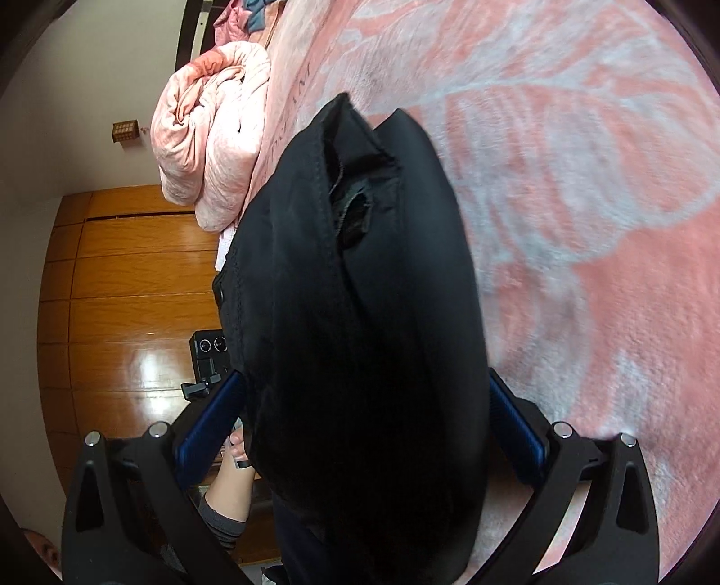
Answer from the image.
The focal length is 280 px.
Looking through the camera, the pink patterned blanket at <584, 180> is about 0.058 metres away.
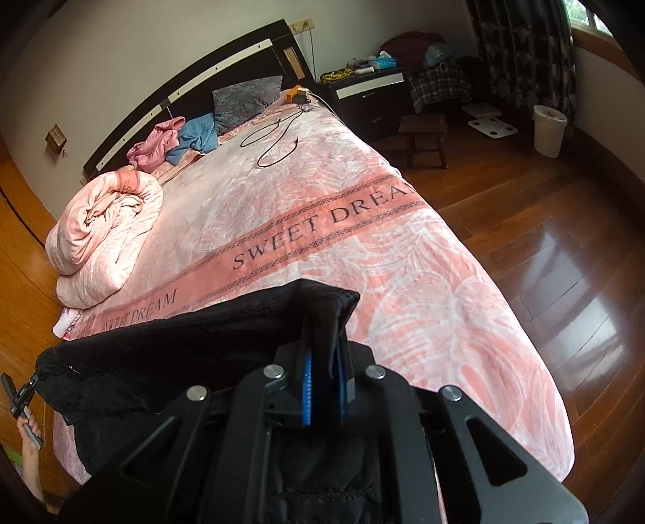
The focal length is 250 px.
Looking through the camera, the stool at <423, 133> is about 1.046 metres away.
